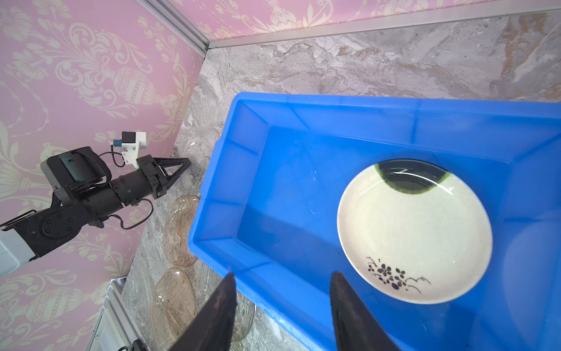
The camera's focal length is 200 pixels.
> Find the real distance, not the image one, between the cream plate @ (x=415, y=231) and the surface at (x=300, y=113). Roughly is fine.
Looks like 202 millimeters.
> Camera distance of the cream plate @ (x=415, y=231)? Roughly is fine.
About 235 millimeters.
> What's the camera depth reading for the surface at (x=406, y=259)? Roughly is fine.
That's 233 millimeters.
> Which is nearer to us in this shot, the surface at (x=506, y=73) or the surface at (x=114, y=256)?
It's the surface at (x=506, y=73).
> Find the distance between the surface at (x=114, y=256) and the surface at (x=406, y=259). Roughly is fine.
Just about 745 millimeters.
